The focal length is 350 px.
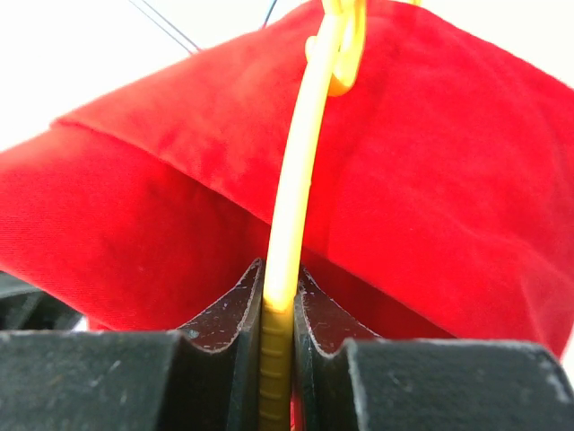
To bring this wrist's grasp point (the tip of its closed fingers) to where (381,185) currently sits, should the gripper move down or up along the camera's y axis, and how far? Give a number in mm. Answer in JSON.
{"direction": "up", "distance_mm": 39}

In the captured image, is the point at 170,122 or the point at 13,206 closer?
the point at 13,206

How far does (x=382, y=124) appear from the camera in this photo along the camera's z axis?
0.222 meters

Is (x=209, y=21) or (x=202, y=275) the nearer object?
(x=202, y=275)

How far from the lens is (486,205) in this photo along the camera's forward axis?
215mm

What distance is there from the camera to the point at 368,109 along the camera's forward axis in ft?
0.731

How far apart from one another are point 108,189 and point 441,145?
198 mm

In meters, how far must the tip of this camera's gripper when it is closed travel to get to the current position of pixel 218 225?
0.038

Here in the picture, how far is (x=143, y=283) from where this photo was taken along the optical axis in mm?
138

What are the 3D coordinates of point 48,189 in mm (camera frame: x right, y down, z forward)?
(-91, -11, 133)

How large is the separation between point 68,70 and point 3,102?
13.9 cm

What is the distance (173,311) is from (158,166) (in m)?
0.063

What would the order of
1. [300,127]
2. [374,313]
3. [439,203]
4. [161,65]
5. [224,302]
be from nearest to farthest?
[224,302] < [300,127] < [374,313] < [439,203] < [161,65]

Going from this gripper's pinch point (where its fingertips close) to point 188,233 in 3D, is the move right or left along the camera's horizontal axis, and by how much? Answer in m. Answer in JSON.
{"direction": "left", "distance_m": 0.040}

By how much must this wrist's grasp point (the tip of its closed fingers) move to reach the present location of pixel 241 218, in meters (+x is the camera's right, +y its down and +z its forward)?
(-0.019, -0.020, 0.025)

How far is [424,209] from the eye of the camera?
0.195 meters

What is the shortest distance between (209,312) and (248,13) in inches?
31.88

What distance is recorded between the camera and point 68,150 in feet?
0.478

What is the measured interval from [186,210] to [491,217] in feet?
0.583

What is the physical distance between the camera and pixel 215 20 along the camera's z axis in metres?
0.799

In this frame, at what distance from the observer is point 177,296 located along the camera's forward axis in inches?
5.72

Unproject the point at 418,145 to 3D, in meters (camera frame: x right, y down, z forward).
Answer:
(0.084, -0.046, 0.223)

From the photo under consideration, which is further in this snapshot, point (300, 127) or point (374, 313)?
point (374, 313)

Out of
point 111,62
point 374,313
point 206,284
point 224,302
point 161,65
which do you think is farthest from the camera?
point 161,65

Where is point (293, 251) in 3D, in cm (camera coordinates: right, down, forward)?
(0.2, 1.0, 10.8)

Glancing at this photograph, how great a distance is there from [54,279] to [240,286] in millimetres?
68

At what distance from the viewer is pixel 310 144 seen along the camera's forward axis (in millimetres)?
118
